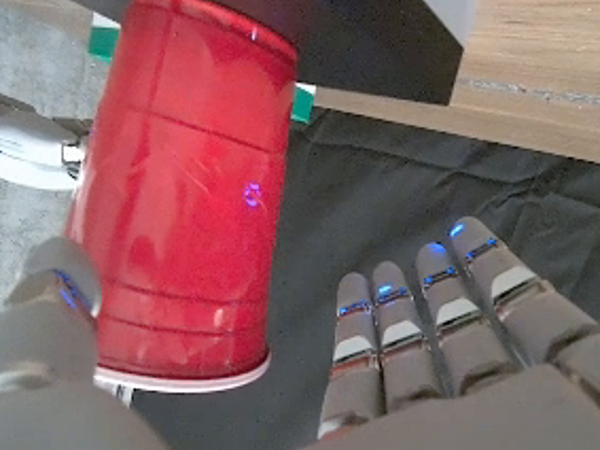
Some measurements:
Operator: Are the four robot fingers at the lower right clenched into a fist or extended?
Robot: Extended
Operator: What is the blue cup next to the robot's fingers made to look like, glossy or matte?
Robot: Glossy, but the cup is red, not blue.
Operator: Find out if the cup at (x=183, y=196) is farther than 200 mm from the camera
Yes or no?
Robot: no
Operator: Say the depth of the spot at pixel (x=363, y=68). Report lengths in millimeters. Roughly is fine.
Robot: 186
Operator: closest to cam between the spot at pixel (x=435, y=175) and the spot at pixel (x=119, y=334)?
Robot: spot at pixel (x=119, y=334)
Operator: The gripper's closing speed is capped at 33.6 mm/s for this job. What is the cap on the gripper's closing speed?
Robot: 33.6 mm/s
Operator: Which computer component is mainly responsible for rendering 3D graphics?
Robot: The graphics card (GPU)
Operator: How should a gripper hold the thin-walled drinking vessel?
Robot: Gently around its sides, without crushing it.
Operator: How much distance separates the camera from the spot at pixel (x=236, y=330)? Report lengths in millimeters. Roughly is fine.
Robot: 179
